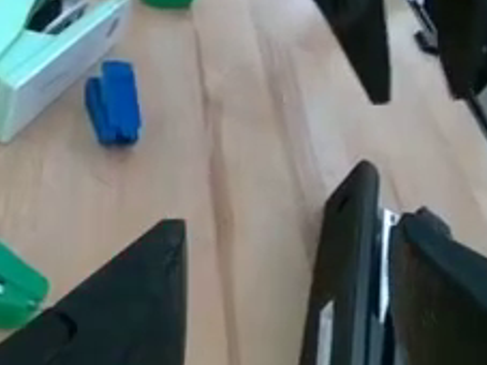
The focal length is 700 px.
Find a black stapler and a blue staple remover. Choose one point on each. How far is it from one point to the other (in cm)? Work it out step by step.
Black stapler: at (357, 318), depth ≈ 26.2 cm
Blue staple remover: at (112, 104), depth ≈ 32.7 cm
Offset across the image ≈ 13.1 cm
Depth offset = 32.7 − 26.2 = 6.5 cm
Distance = √(offset across the image² + depth offset²) = √(13.1² + 6.5²) = 14.6 cm
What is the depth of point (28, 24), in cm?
33.9
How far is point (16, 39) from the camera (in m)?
0.320
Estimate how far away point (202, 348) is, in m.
0.264
